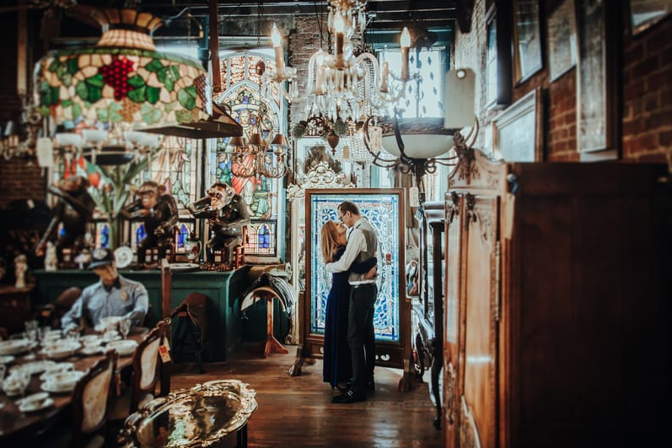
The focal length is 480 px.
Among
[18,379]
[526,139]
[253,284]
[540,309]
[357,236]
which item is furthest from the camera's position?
[253,284]

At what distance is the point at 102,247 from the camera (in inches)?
93.2

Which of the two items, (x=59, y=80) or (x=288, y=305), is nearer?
(x=59, y=80)

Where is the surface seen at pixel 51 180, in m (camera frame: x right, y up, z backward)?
(-1.33, 0.21, -2.22)

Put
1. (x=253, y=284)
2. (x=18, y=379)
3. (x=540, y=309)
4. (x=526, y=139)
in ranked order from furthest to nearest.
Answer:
1. (x=253, y=284)
2. (x=526, y=139)
3. (x=18, y=379)
4. (x=540, y=309)

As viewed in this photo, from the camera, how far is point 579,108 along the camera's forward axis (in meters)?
2.43

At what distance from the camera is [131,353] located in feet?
8.85

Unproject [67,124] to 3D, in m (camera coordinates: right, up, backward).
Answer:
(-1.26, 0.47, -2.23)

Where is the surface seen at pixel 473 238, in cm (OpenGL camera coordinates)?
(64, -7, -225)

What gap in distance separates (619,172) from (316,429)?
3.26 meters

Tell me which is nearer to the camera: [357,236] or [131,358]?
[131,358]

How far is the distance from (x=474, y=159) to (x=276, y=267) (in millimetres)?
4811

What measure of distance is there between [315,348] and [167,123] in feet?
11.8

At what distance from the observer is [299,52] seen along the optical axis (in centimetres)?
717

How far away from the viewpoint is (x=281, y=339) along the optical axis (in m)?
6.86

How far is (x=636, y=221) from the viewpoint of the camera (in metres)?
1.72

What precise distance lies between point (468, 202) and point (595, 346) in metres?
0.85

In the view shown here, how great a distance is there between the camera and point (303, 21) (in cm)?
718

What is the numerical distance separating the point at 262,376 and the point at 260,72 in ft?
10.7

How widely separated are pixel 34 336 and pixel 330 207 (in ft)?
11.9

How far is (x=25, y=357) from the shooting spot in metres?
2.11

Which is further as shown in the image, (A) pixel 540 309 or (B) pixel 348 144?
(B) pixel 348 144

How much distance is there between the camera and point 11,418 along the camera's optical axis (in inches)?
78.1
